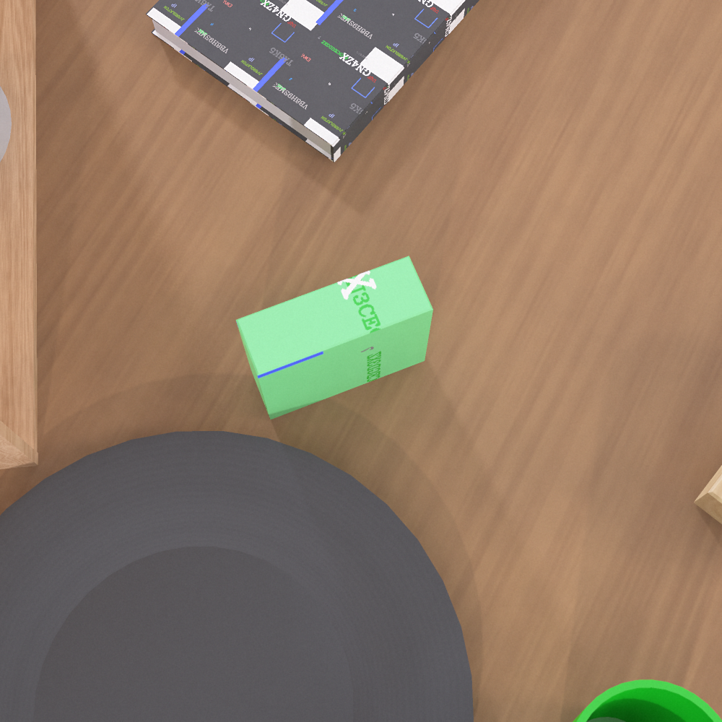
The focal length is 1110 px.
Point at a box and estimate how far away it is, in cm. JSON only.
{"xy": [338, 336], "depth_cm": 49.4}
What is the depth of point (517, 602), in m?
0.530
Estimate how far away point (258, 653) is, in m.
0.518
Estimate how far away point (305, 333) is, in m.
0.494
